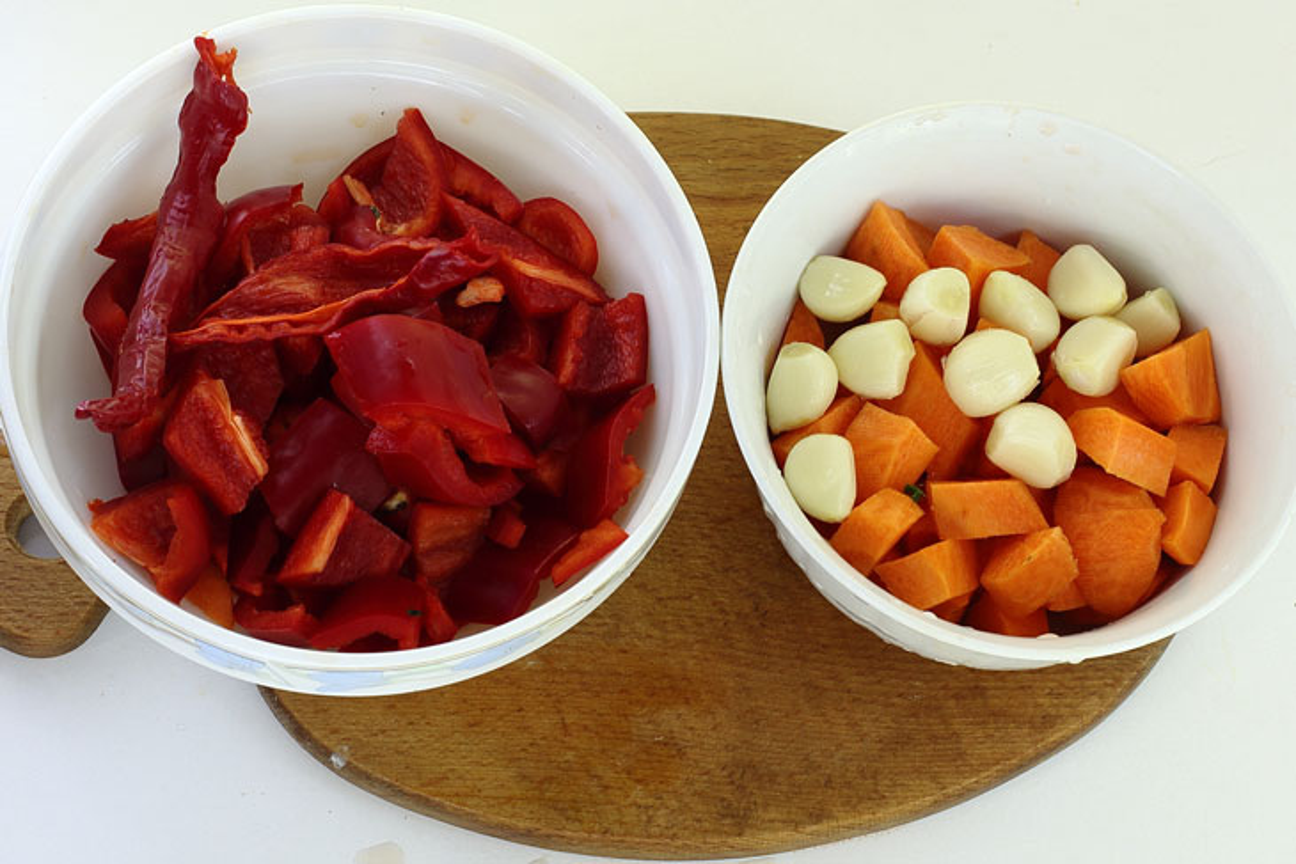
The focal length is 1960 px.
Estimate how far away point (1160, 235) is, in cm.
56.4
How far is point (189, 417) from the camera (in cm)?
49.0
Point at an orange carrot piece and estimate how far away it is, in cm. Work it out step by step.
Position in the image: (934, 412)
Edge pixels: (915, 343), (957, 469)
Size in pixels = √((957 - 915)² + (469 - 343)²) = 133 px
True size ≈ 3.7 cm
Depth = focal length · true size / size in pixels = 1960 · 3.7 / 133 = 54.5 cm
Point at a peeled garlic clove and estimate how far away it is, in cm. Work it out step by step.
Position in the image: (989, 371)
Edge pixels: (948, 392), (1034, 352)
Size in pixels = √((1034 - 948)² + (392 - 352)²) = 95 px
True size ≈ 2.6 cm
Depth = focal length · true size / size in pixels = 1960 · 2.6 / 95 = 53.6 cm
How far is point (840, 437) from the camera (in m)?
0.529
